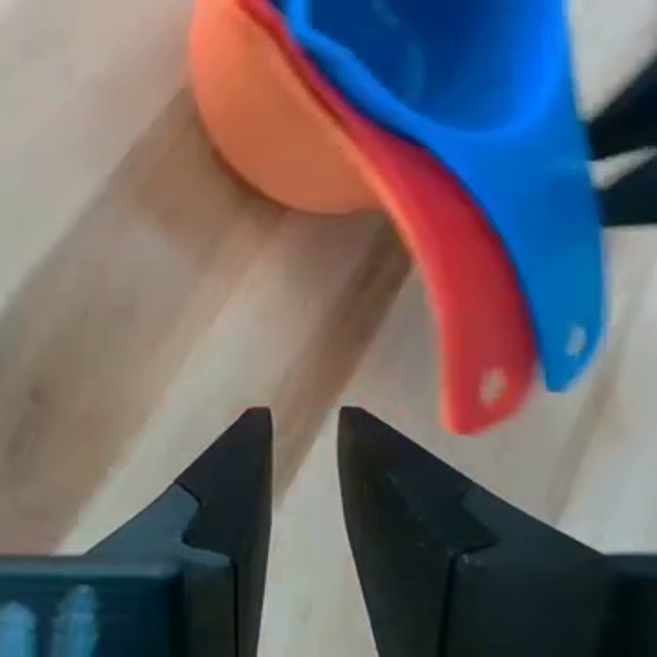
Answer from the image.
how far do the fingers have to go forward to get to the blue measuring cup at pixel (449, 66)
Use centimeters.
Something like 7.4 cm.
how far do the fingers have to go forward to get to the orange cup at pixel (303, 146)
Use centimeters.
Something like 4.2 cm.
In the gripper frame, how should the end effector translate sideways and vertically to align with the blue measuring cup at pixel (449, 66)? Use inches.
Go 1.6 in to the right and 2.7 in up.
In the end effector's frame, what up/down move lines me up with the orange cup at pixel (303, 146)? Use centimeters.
The up/down offset of the orange cup at pixel (303, 146) from the tool axis, in the gripper's own frame, is 4.9 cm up.
